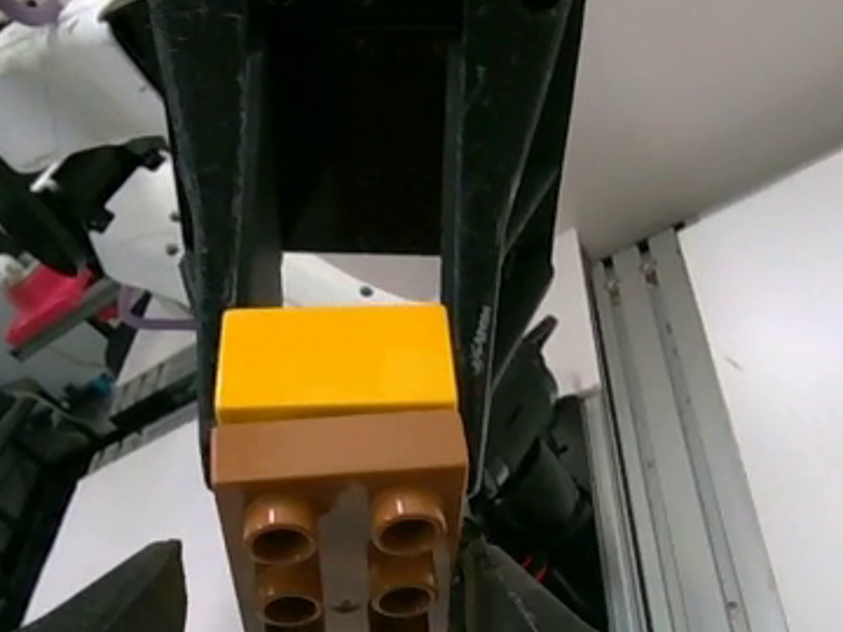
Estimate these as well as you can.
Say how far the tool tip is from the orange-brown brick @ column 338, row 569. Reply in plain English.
Straight-line range from the fingertips to the orange-brown brick @ column 338, row 569: 2.4 centimetres.
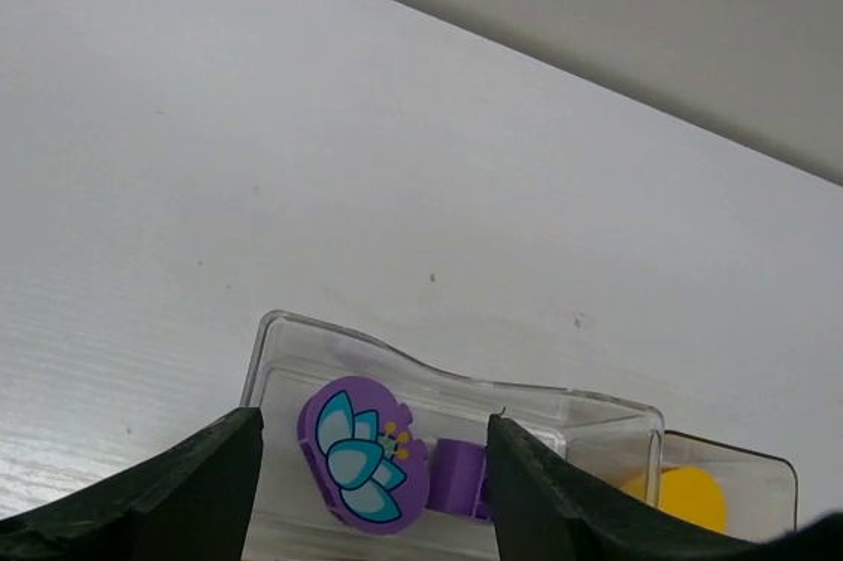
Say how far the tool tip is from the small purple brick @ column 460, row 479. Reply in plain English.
Straight-line range from the fingertips to the small purple brick @ column 460, row 479: 10.8 centimetres.
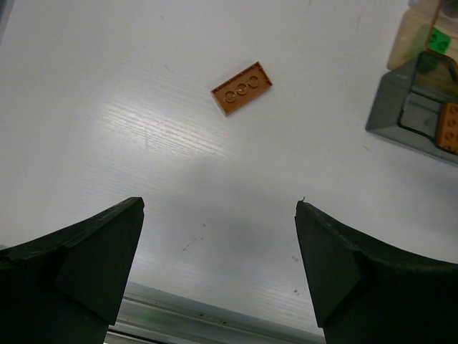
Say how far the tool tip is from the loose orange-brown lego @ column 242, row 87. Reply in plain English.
Straight-line range from the fingertips to the loose orange-brown lego @ column 242, row 87: 20.6 centimetres.
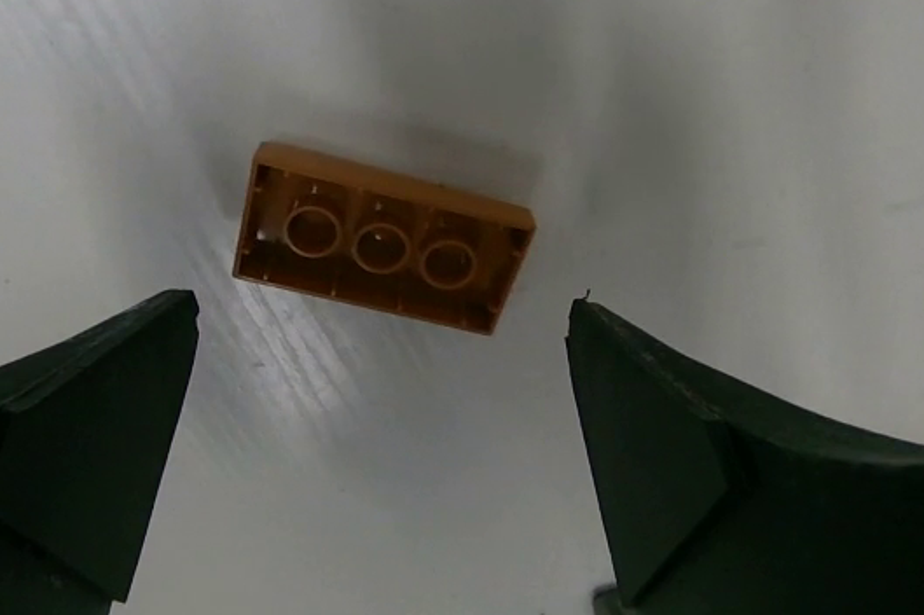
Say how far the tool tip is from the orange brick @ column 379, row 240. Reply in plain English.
Straight-line range from the fingertips to the orange brick @ column 379, row 240: 1.9 centimetres.
